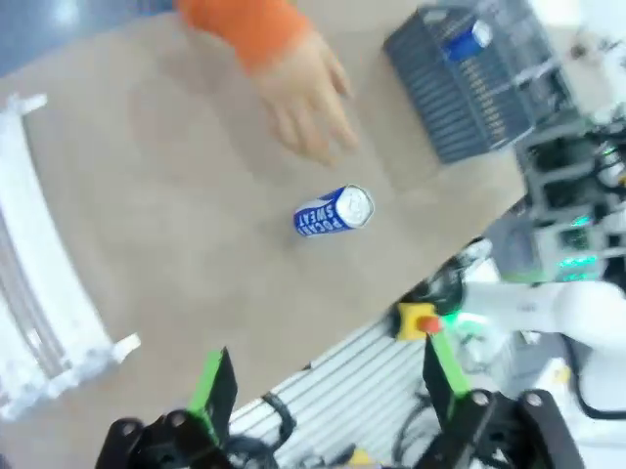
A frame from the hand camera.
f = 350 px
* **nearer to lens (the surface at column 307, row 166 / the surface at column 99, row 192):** surface at column 99, row 192
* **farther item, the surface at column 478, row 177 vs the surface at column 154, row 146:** surface at column 478, row 177
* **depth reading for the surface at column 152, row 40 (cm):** 42.5
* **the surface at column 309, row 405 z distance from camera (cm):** 65.5
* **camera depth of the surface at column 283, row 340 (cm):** 49.8
